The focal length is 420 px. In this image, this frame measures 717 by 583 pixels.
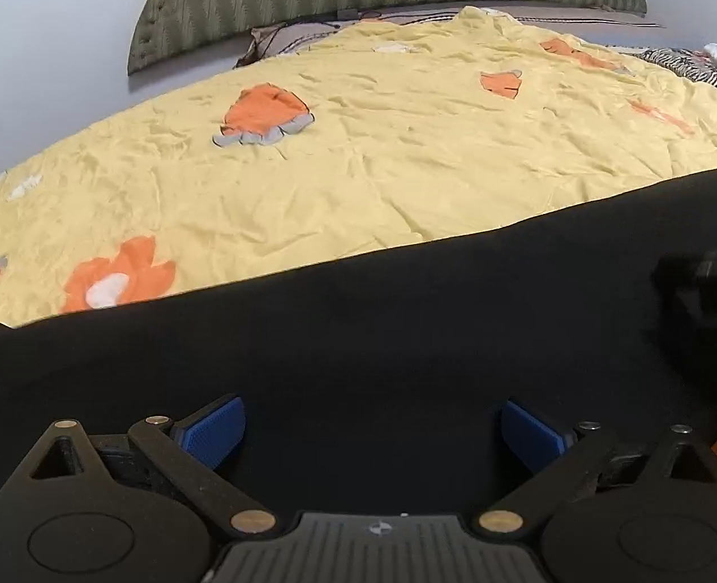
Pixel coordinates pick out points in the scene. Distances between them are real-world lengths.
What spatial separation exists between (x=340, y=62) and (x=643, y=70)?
1.543ft

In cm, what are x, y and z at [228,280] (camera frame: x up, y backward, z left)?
(0.6, -21.5, 6.8)

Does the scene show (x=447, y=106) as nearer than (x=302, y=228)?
No

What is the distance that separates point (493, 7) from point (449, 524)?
1.496 metres

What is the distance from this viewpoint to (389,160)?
0.285 metres

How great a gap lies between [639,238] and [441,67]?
35.0 centimetres

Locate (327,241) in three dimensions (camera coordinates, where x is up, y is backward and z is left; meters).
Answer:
(0.027, -0.228, 0.017)

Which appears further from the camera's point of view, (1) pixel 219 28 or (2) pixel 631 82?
(1) pixel 219 28

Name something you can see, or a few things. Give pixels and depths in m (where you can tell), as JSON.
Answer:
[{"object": "yellow bedspread", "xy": [384, 158], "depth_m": 0.287}, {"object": "black pants", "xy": [384, 328]}]

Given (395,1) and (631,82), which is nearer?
(631,82)

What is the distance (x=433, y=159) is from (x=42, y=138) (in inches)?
49.97

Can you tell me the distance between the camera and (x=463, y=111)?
0.338m

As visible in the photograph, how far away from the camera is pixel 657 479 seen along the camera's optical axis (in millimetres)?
62

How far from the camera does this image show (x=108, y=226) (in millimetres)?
280

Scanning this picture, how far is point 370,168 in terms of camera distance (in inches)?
11.01

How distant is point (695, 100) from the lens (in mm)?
391

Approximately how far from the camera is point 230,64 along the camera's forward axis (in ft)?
3.431

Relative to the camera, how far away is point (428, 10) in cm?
106.5
